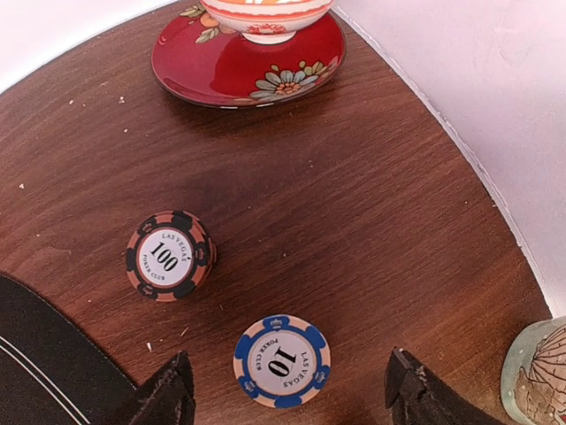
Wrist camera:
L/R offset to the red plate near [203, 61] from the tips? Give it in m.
Left by 0.069 metres
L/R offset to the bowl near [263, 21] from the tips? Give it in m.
Left by 0.018 metres
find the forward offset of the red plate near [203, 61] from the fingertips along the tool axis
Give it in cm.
18.1 centimetres
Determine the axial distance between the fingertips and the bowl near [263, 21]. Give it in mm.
145 millimetres
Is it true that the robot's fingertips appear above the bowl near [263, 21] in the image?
No
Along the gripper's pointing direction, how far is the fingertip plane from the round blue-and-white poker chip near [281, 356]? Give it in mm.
17 millimetres
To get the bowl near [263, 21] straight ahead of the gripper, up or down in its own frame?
Up
